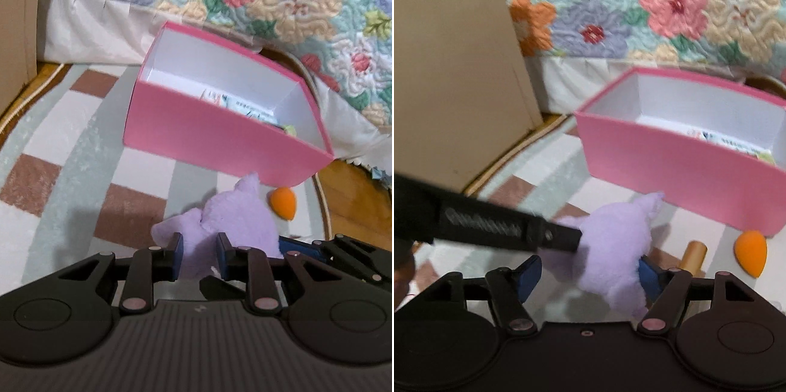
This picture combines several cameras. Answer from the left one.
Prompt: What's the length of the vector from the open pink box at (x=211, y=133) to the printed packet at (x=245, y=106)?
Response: ~7.4 in

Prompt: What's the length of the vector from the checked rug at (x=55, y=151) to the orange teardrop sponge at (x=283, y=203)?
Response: ~12.4 in

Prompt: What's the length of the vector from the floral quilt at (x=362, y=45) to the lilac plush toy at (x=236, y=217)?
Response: ~15.8 in

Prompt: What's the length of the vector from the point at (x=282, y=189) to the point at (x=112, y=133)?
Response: ~10.0 in

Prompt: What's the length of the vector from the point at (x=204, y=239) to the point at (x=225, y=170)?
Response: ~7.6 in

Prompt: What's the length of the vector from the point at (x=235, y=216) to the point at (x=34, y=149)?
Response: ~9.7 in

